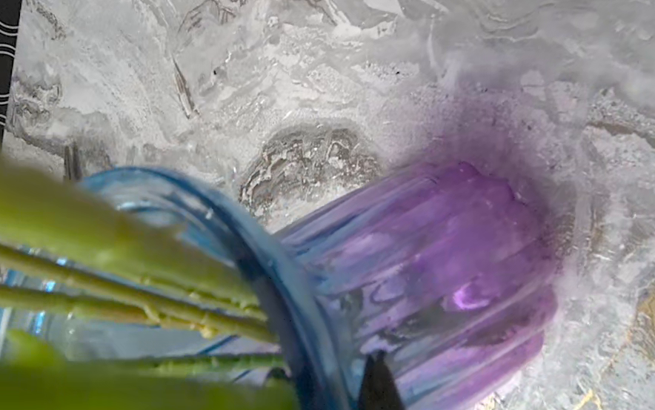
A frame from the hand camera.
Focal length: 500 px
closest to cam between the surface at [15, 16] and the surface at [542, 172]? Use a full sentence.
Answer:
Checking the surface at [15, 16] against the surface at [542, 172], the one with less depth is the surface at [542, 172].
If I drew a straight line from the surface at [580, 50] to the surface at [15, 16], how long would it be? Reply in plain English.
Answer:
Straight-line distance, the surface at [580, 50] to the surface at [15, 16]: 0.653 m.
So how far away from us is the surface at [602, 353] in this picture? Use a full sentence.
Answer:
The z-distance from the camera to the surface at [602, 353] is 0.256 m.
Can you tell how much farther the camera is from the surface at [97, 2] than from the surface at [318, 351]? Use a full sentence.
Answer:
The depth of the surface at [97, 2] exceeds that of the surface at [318, 351] by 0.382 m.
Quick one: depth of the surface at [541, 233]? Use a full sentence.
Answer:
The camera is separated from the surface at [541, 233] by 0.265 m.
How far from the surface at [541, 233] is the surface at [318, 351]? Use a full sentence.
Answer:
The 3D distance between the surface at [318, 351] and the surface at [541, 233] comes to 0.215 m.
